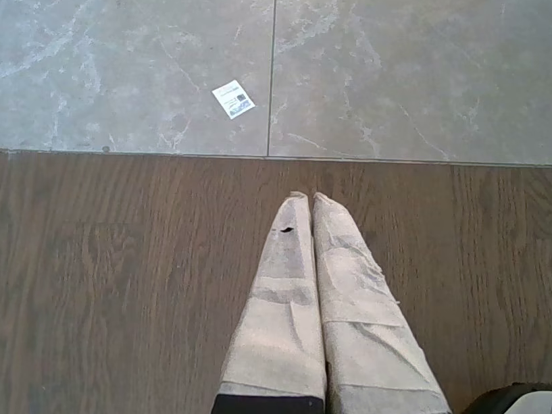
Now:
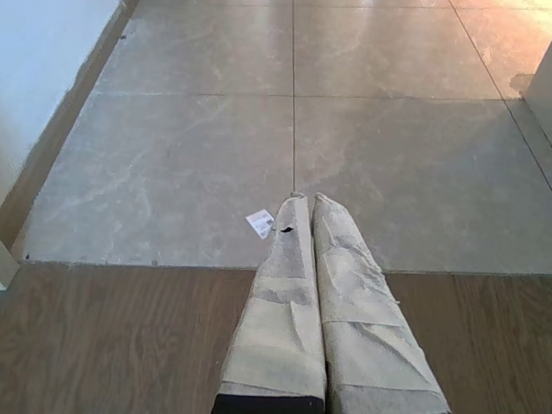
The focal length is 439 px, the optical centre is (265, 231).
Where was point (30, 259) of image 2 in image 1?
out of view
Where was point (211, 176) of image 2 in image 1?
[172, 35]
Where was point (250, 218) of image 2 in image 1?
[217, 92]
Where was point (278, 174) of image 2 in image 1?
[255, 32]
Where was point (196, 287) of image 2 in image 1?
[155, 179]
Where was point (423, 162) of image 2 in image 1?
[437, 15]
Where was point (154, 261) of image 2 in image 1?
[105, 147]
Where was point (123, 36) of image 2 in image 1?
out of view
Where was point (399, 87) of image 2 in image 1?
out of view
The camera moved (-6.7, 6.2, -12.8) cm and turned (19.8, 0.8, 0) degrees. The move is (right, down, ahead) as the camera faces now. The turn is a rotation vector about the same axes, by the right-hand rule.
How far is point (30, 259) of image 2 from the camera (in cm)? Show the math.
In image 1: out of view, so can't triangulate
Estimated depth ~ 92.8 cm
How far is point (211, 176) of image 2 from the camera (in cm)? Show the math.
In image 1: (172, 35)
Lens distortion: small
Corrected for the turn = (172, 35) rotated by (-19.8, -0.8, 0) degrees = (174, 198)
Shift in x = 174 - 211 = -37 px
Pixels from centre = 174 - 265 = -91 px
Depth = (focal length * move right - pixels from centre * move ahead) / shift = (439 * (-6.7) - (-91) * (-12.8)) / (-37) = (-2941.3 - 1164.8) / (-37) = -4106.1 / (-37) = 111.0 cm
